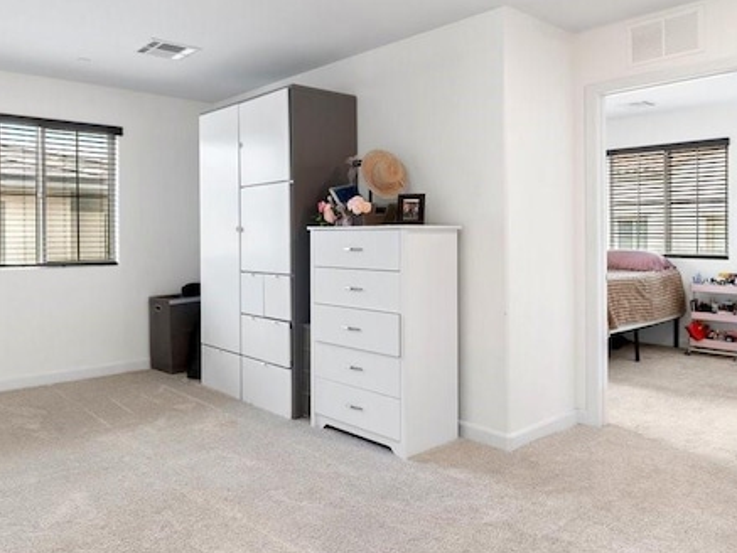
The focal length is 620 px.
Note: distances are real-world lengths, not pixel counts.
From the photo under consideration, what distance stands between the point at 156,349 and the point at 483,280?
3.10 meters

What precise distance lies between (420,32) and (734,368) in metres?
4.02

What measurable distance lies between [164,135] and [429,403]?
138 inches

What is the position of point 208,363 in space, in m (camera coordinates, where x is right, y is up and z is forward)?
(-1.24, -0.67, 4.74)

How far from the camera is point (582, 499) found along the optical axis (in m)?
2.85

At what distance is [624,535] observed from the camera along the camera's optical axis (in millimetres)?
2534

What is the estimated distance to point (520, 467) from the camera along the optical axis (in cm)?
323

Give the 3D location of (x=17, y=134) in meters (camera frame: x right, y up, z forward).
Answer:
(-2.75, 1.11, 4.58)

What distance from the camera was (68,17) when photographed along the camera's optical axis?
11.0ft

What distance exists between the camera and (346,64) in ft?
14.2

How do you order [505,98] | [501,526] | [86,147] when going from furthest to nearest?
[86,147] > [505,98] > [501,526]

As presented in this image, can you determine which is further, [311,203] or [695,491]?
[311,203]

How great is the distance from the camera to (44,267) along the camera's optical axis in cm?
474

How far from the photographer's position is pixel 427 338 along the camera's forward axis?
3448 millimetres

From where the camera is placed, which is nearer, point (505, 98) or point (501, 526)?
point (501, 526)

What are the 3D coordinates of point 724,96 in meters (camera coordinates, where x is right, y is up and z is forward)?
(3.41, 1.74, 6.11)

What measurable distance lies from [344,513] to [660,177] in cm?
576

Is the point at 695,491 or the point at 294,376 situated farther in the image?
the point at 294,376

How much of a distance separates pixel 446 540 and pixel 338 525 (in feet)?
1.41

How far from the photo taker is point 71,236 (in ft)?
16.1

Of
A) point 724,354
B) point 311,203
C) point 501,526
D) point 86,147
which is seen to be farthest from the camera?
point 724,354

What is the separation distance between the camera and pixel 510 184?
11.4 ft

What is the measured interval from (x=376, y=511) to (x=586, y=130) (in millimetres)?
2578
